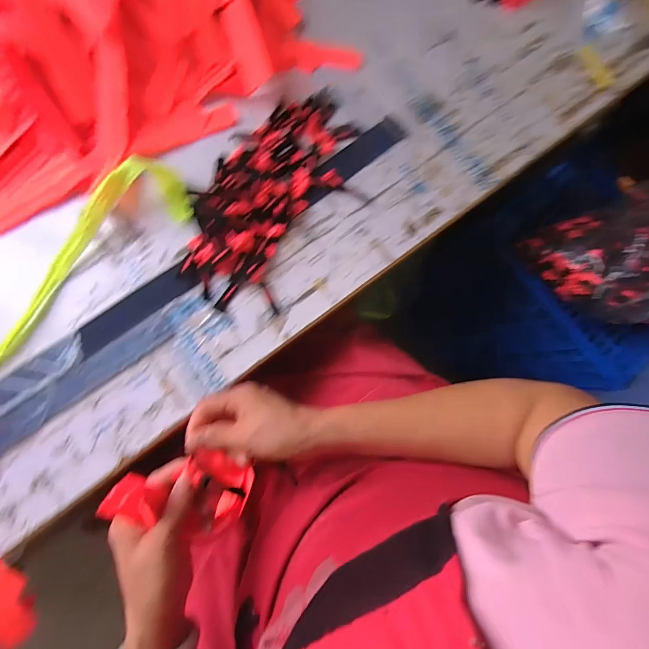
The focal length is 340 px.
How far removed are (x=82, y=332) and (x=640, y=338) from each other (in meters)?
0.915

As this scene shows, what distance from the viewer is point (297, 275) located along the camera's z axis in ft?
1.416

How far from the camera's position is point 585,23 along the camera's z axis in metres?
0.510

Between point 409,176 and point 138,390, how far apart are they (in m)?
0.437

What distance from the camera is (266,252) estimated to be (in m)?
0.426

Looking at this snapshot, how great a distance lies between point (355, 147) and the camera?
18.23 inches

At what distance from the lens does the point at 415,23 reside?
0.508m

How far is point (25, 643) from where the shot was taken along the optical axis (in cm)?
93.1

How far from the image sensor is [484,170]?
0.473 meters

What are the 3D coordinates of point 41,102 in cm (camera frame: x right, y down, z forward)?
(-32.6, -25.6, 39.5)

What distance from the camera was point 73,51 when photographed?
405mm

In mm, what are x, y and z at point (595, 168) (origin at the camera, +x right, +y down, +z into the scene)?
(530, -305, 672)

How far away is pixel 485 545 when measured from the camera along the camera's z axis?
185 mm

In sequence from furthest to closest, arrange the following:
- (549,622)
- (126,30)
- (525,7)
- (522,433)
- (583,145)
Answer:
1. (583,145)
2. (525,7)
3. (126,30)
4. (522,433)
5. (549,622)

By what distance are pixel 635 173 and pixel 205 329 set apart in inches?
47.10

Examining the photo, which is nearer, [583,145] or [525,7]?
[525,7]

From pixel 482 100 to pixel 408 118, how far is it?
0.114m

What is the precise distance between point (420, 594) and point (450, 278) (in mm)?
673

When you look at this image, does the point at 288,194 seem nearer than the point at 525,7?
Yes

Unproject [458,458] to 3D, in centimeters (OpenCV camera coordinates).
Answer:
(11.9, 11.9, 30.3)

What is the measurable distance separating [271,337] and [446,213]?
0.938 ft

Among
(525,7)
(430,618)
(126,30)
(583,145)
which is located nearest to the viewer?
(430,618)

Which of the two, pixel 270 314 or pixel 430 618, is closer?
pixel 430 618
